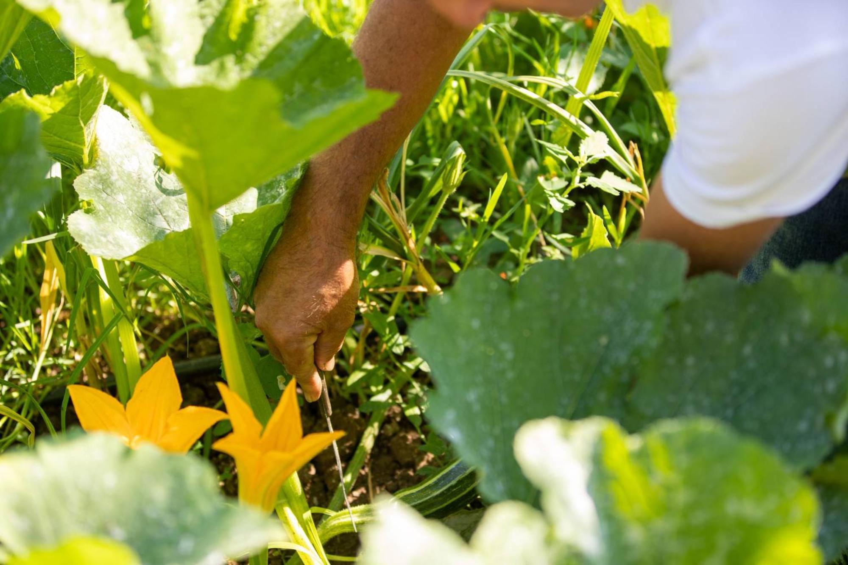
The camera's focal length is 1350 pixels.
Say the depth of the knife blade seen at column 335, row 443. I'd estimate 111.7 centimeters.
